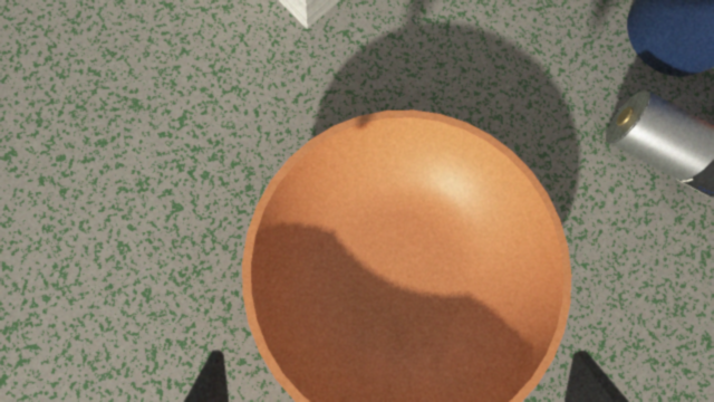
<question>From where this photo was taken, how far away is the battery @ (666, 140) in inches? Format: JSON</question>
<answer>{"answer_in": 7.5}</answer>
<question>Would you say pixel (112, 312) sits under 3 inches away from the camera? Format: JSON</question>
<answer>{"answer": false}</answer>
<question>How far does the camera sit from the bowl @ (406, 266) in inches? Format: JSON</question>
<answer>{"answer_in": 7.6}</answer>
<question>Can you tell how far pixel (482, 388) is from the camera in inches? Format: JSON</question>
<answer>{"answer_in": 6.7}</answer>
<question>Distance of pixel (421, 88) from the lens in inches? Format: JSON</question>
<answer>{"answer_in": 8.3}</answer>
